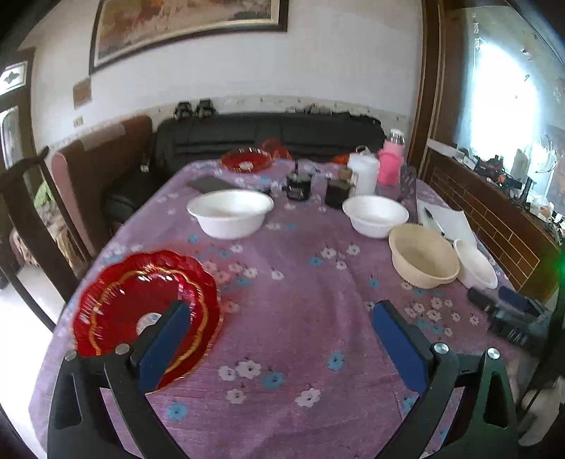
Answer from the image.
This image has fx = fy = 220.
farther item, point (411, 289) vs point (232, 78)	point (232, 78)
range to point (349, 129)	1.4 metres
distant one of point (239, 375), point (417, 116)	point (417, 116)
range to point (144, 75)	1.2 metres
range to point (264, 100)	1.5 metres
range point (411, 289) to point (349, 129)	1.5 metres
